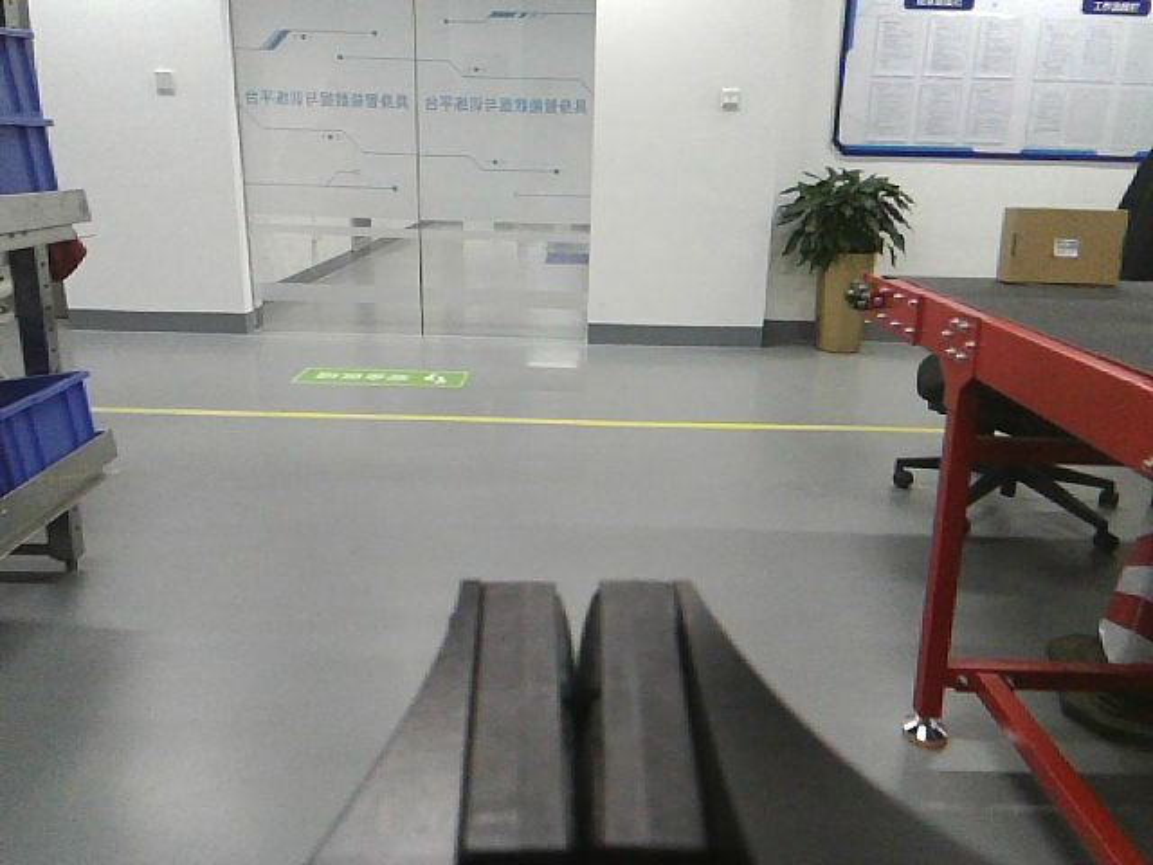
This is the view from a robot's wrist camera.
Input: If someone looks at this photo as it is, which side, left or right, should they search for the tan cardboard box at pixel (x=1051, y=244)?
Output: right
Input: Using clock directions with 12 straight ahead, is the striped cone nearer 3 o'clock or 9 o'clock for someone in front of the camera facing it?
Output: 9 o'clock
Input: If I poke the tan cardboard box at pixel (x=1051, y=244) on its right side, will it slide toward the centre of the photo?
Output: yes
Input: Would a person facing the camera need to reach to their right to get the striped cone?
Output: no
